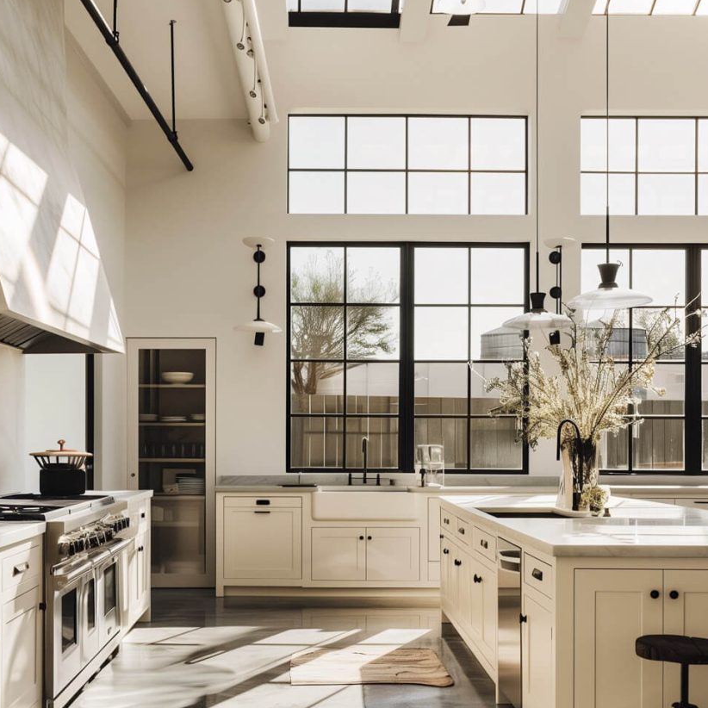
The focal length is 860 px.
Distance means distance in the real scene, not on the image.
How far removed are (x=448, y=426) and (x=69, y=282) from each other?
3902mm

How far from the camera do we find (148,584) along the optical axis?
5726 millimetres

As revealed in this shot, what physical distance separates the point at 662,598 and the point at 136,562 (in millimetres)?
3372

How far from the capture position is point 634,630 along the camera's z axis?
3119 mm

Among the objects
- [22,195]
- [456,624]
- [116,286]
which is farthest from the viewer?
[116,286]

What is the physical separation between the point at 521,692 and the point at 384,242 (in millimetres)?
4329

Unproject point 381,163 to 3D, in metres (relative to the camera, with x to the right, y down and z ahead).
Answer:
(0.23, -1.61, 7.35)

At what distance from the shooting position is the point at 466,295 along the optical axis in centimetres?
728

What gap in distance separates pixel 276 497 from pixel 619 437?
9.59ft

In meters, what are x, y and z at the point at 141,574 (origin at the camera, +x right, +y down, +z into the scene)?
(-1.38, 1.43, 5.53)

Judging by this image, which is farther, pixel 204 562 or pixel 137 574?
pixel 204 562

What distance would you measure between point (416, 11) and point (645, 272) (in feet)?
9.27

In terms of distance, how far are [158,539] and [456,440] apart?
2.59 m

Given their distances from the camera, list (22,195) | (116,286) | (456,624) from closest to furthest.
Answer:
(22,195), (456,624), (116,286)

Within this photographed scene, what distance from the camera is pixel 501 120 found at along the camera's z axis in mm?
7394

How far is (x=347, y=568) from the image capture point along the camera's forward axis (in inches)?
256

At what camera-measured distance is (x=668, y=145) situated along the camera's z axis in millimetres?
7446

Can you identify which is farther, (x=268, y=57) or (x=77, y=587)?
(x=268, y=57)

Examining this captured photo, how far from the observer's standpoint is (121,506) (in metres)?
4.91

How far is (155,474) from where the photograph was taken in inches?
279

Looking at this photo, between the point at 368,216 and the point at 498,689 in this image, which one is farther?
the point at 368,216

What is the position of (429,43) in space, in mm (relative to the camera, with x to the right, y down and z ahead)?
(612, -2534, 7162)

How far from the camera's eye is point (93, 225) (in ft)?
20.2
